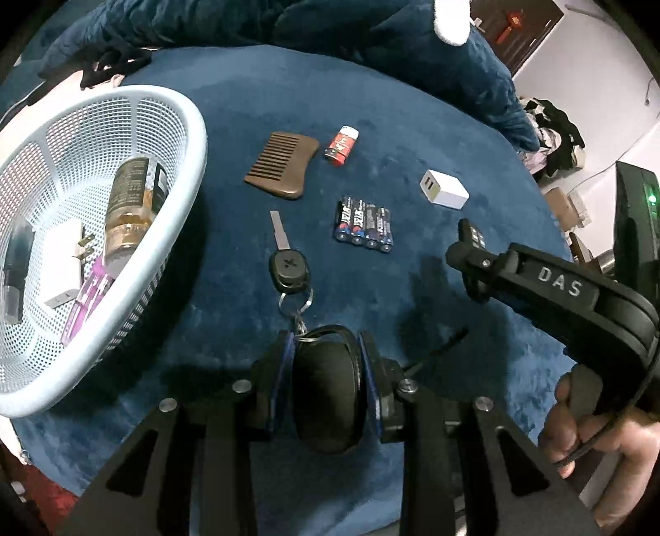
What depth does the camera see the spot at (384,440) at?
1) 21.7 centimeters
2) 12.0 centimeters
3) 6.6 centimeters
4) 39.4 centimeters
3
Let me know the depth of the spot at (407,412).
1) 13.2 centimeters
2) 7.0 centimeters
2
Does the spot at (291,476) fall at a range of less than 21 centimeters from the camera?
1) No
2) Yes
2
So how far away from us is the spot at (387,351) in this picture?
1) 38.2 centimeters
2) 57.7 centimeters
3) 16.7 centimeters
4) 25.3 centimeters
3
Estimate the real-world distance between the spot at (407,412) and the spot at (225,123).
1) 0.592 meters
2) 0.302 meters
2
